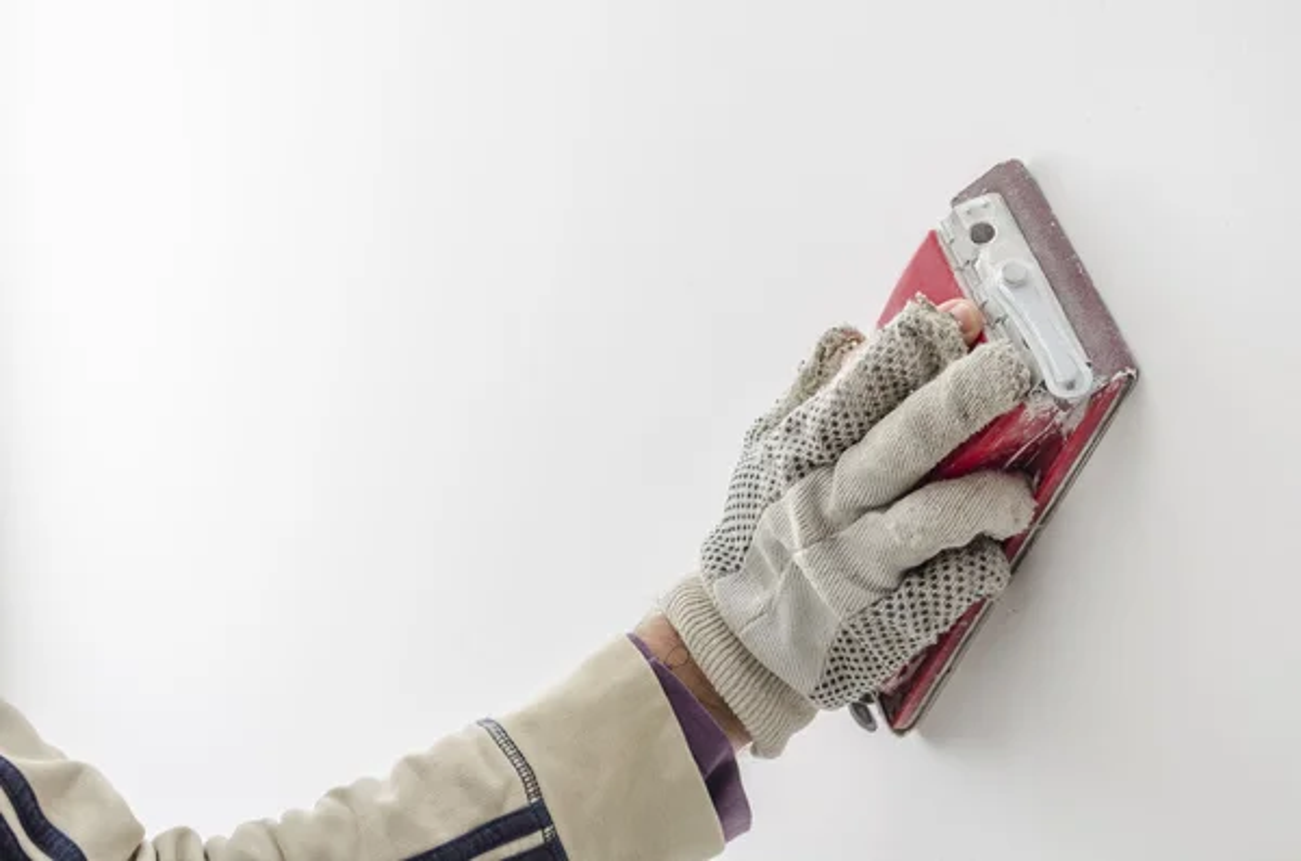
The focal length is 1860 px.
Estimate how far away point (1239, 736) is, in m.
0.668
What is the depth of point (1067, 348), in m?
0.696
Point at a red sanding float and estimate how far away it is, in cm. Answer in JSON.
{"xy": [1059, 352], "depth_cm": 69.5}
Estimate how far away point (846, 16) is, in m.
0.799
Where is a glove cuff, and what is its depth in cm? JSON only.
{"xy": [736, 671], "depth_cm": 76.2}
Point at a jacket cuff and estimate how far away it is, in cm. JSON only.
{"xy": [705, 749], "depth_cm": 75.4}
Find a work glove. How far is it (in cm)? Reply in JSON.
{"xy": [855, 523], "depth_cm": 71.5}
